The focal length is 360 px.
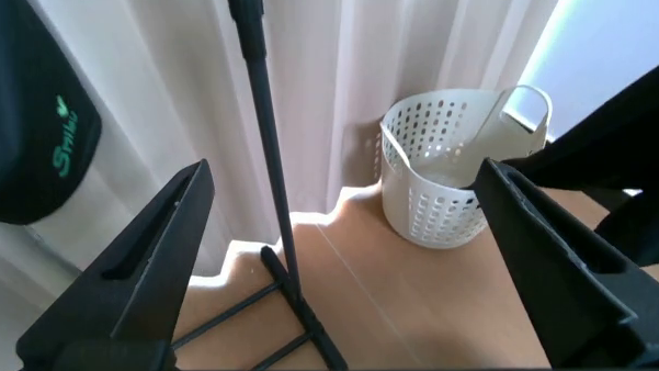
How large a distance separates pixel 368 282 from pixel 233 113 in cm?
62.1

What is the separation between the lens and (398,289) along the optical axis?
1.02 meters

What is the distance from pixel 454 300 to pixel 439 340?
0.12 metres

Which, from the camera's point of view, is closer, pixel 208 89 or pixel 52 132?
pixel 52 132

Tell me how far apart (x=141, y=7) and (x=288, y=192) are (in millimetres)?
629

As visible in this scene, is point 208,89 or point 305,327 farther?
point 305,327

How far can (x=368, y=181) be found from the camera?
120.2 cm

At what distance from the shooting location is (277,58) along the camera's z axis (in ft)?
2.38

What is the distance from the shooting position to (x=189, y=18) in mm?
525

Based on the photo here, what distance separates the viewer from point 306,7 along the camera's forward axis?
25.12 inches

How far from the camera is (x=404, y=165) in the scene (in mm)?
835

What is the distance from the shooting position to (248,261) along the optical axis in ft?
3.50

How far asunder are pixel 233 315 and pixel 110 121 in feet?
2.04

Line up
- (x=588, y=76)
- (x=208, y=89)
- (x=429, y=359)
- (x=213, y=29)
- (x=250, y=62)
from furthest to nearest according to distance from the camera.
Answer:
(x=588, y=76)
(x=429, y=359)
(x=208, y=89)
(x=213, y=29)
(x=250, y=62)

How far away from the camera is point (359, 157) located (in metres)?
1.10

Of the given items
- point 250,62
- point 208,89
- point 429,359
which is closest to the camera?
point 250,62

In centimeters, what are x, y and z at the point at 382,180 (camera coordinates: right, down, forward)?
(15.4, -1.5, 107.0)

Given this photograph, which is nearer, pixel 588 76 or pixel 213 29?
pixel 213 29

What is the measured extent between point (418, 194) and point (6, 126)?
0.77 m

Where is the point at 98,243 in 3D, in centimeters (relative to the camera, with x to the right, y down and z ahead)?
(-45.8, 11.4, 69.3)

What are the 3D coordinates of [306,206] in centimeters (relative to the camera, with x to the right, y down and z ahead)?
(-7.3, 6.6, 111.2)

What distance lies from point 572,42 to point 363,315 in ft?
3.28

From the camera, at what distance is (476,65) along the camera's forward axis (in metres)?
1.07
